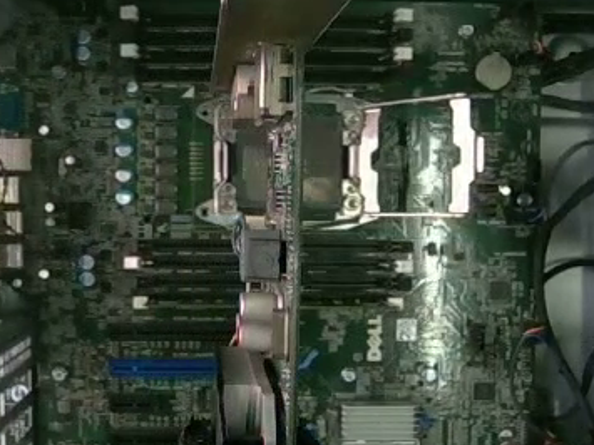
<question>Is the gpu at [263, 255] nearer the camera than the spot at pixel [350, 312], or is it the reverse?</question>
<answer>gpu at [263, 255]</answer>
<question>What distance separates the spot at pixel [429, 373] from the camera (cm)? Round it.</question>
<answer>38</answer>
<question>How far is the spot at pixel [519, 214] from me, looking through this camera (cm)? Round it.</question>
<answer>39</answer>
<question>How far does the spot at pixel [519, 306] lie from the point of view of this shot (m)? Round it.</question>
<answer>0.39</answer>
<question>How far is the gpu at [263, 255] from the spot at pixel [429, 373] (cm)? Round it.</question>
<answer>26</answer>
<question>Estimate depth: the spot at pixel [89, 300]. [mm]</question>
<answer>361</answer>
